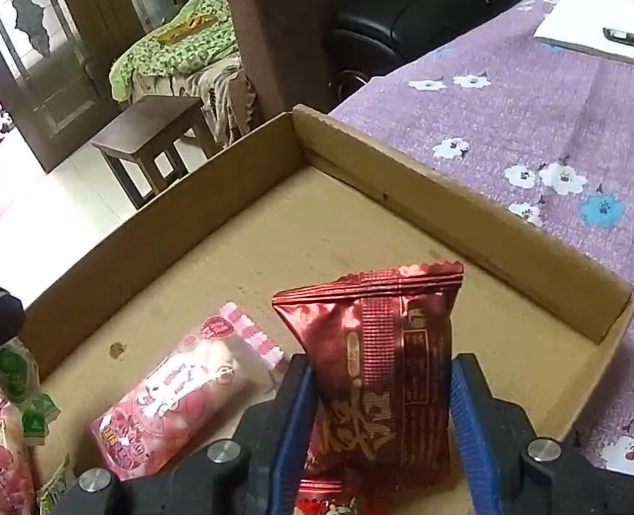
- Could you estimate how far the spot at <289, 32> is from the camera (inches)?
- 44.8 inches
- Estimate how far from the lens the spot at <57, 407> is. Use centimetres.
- 17.9 centimetres
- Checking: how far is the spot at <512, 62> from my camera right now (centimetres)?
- 30.2 centimetres
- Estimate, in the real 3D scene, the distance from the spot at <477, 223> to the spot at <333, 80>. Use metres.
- 1.263 metres
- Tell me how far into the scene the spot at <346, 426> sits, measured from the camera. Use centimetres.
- 11.5 centimetres
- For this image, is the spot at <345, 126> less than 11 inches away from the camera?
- Yes
